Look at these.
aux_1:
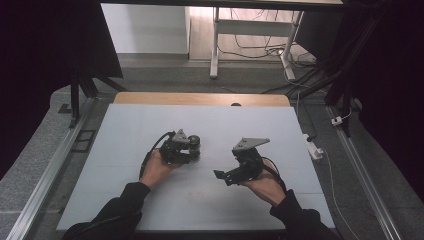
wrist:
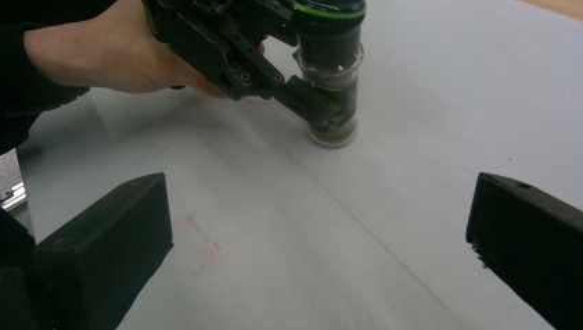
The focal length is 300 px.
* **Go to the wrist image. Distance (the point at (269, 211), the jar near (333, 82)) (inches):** 3.9
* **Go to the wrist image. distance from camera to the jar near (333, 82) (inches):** 7.3
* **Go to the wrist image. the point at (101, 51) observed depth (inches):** 7.8
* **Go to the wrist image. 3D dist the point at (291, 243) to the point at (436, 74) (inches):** 7.9
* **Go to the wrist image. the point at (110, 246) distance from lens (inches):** 2.5
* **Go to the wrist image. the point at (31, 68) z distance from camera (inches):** 8.1
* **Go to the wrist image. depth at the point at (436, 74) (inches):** 10.8
